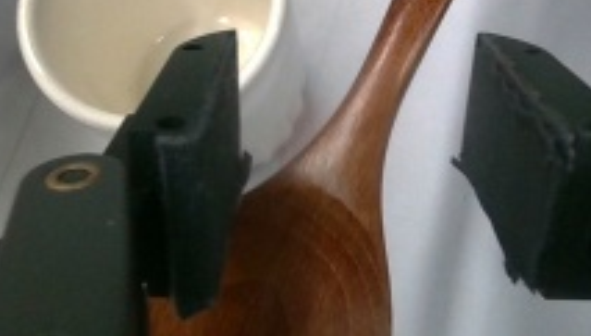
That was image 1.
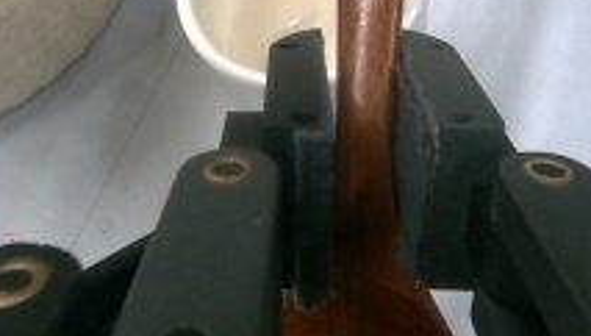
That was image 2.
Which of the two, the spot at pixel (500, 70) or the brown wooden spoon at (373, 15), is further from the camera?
Of the spot at pixel (500, 70) and the brown wooden spoon at (373, 15), the one farther from the camera is the spot at pixel (500, 70).
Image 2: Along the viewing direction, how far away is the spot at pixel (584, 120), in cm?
Seen from the camera, the spot at pixel (584, 120) lies at a depth of 19.3 cm.
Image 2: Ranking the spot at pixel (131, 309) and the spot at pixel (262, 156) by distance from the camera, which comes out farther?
In terms of distance to the camera, between the spot at pixel (131, 309) and the spot at pixel (262, 156) the larger belongs to the spot at pixel (262, 156).
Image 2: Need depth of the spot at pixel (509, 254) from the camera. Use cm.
The spot at pixel (509, 254) is at a depth of 7.4 cm.
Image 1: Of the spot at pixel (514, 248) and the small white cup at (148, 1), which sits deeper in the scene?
Of the spot at pixel (514, 248) and the small white cup at (148, 1), the more remote from the camera is the small white cup at (148, 1).
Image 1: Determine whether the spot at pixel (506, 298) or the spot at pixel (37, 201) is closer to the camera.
Comparing the spot at pixel (506, 298) with the spot at pixel (37, 201), the nearer to the camera is the spot at pixel (37, 201).
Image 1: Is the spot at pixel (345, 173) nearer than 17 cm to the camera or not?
yes
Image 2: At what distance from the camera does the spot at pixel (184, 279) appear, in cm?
By my estimate, the spot at pixel (184, 279) is 6.2 cm from the camera.
